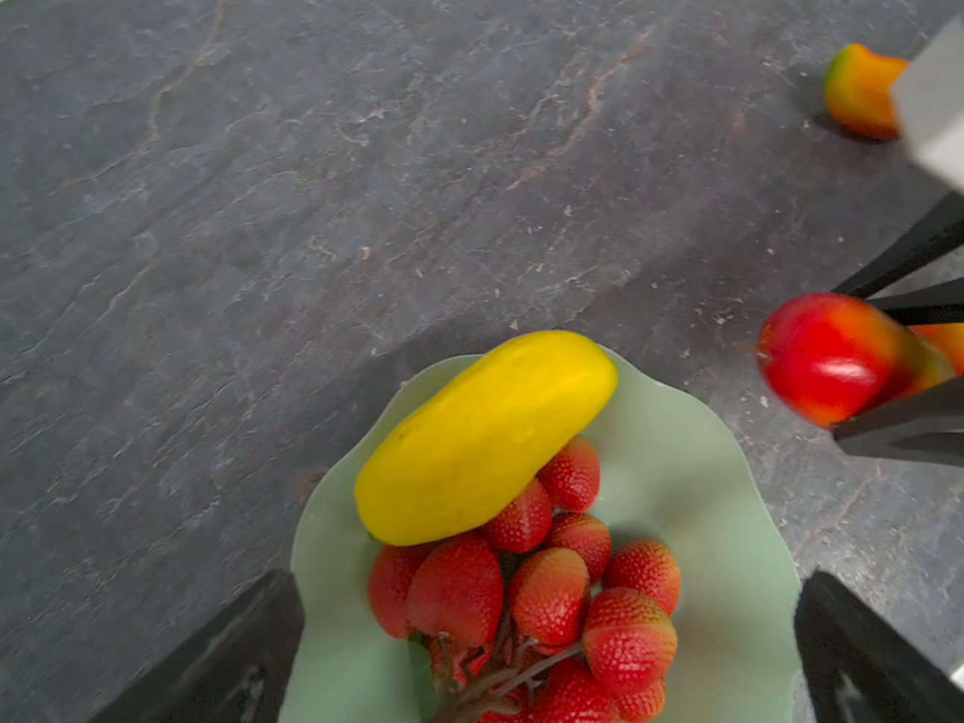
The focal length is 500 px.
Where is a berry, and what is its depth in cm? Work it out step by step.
Position in the image: (548, 606)
Edge pixels: (509, 587), (583, 603)
Apparent size = sqrt((583 - 509)^2 + (603 - 587)^2) = 76 px
Actual size ≈ 3.2 cm
Depth = focal length * actual size / apparent size = 500 * 3.2 / 76 = 21.1 cm
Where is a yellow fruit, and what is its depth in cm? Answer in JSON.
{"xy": [486, 437], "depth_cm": 19.9}
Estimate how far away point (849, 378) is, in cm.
17.9
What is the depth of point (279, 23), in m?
0.401
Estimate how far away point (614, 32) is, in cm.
41.3
